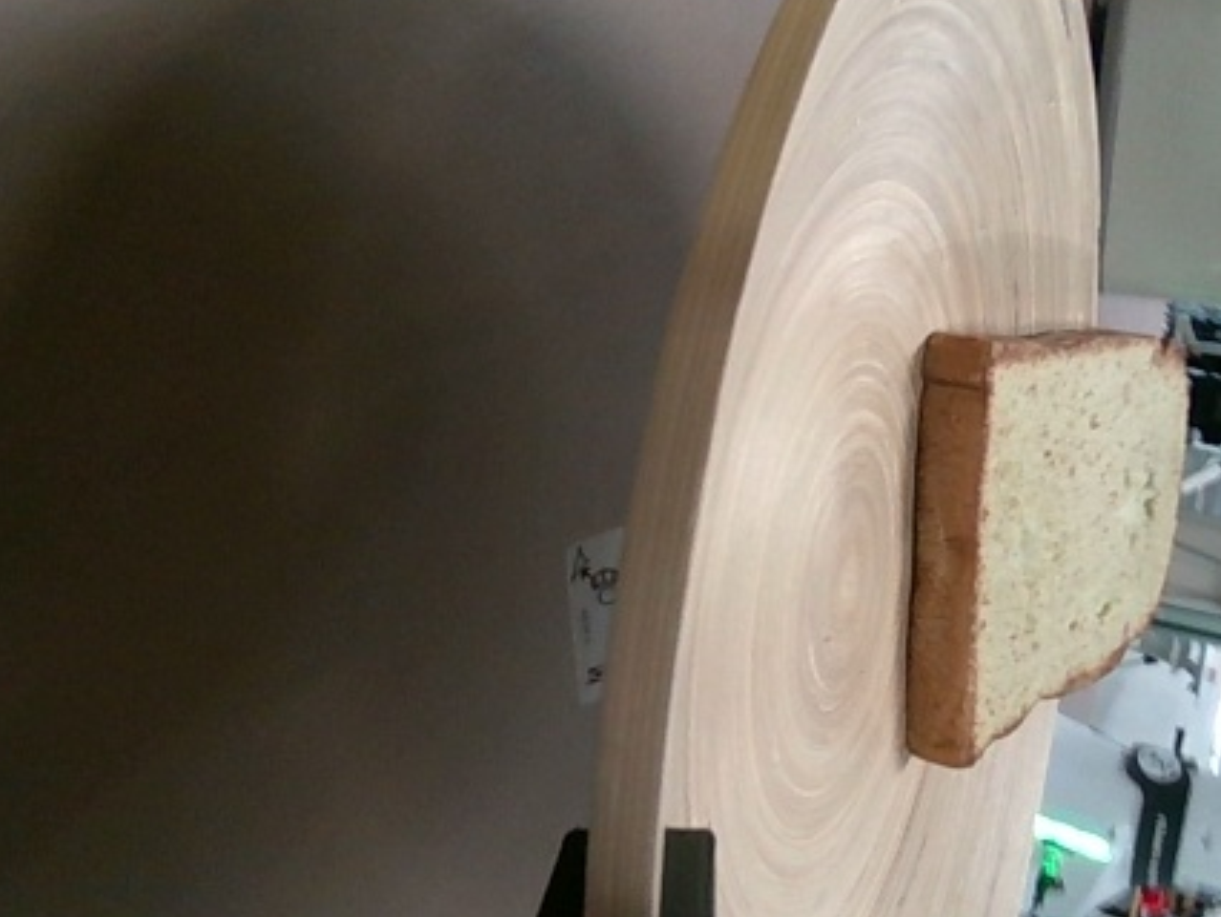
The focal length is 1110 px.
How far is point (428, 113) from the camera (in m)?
0.234
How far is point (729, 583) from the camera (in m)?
0.185
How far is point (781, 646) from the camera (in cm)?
20.7
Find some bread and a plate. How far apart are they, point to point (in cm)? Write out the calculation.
Bread: pixel (1044, 534), depth ≈ 27.1 cm
Plate: pixel (815, 520), depth ≈ 21.4 cm
Gap across the image ≈ 6.2 cm
Depth gap = 27.1 − 21.4 = 5.7 cm
Total distance = √(gap across the image² + depth gap²) = √(6.2² + 5.7²) = 8.4 cm
